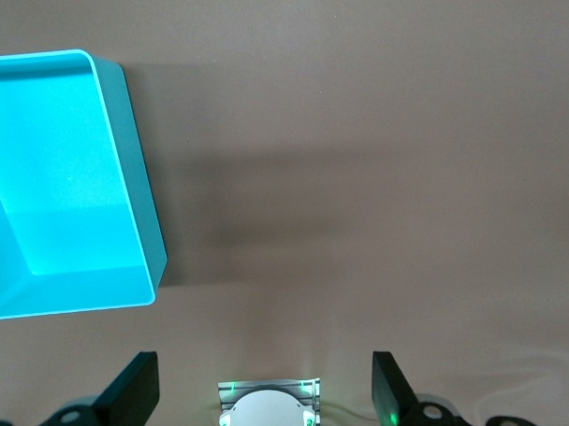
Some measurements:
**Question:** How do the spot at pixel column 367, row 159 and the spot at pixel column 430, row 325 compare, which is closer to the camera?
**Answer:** The nearer one is the spot at pixel column 367, row 159.

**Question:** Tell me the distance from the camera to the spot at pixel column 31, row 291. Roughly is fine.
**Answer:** Depth: 543 millimetres.

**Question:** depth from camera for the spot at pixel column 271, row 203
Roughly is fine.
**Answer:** Close to 555 millimetres.

